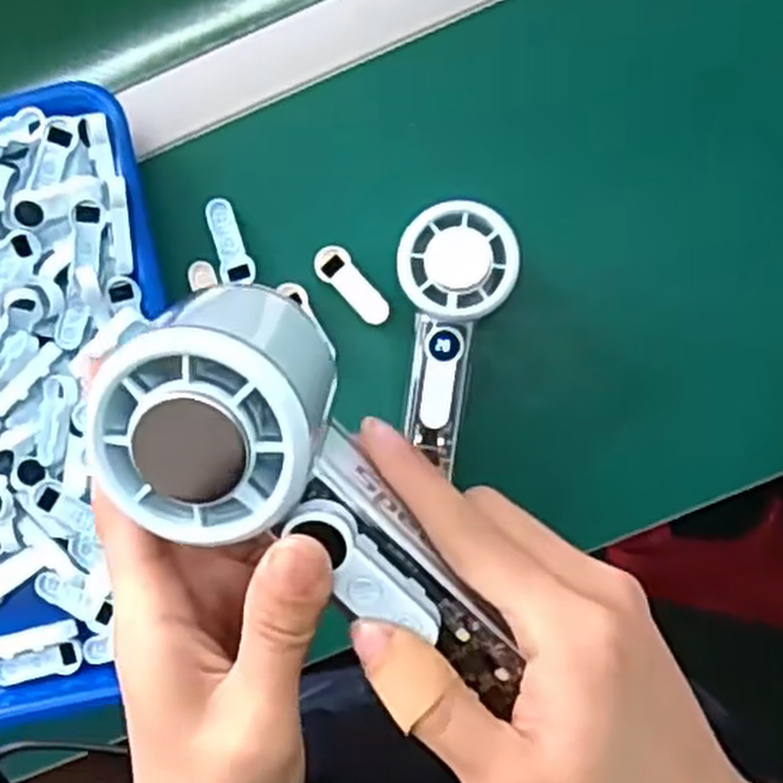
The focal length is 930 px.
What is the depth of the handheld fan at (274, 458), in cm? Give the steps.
Edge pixels: (87, 427), (524, 661)
Physical span ≈ 13.7 cm
Span in pixels = √((524 − 87)² + (661 − 427)²) = 496 px
Depth = focal length × physical span ÷ span in pixels = 930 × 13.7 ÷ 496 = 25.7 cm
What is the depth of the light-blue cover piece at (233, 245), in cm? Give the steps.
Edge pixels: (219, 197), (240, 283)
Physical span ≈ 4.9 cm
Span in pixels = √((240 − 219)² + (283 − 197)²) = 89 px
Depth = focal length × physical span ÷ span in pixels = 930 × 4.9 ÷ 89 = 51.2 cm
